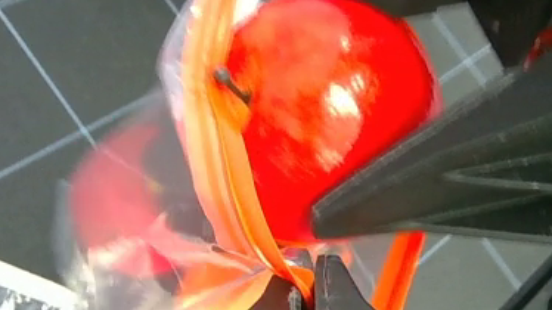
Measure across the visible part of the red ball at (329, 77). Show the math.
Physical size ≈ 5.9 cm
Opposite edges: (249, 161), (389, 16)
Size in the image = sqrt((389 - 249)^2 + (161 - 16)^2) = 202 px
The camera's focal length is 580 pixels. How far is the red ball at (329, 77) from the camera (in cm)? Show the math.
Depth = focal length * physical size / size in the image = 580 * 5.9 / 202 = 16.9 cm
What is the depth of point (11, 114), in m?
0.378
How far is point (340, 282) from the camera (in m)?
0.113
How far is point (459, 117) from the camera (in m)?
0.133
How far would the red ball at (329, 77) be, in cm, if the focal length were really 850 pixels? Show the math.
Depth = focal length * physical size / size in the image = 850 * 5.9 / 202 = 24.8 cm
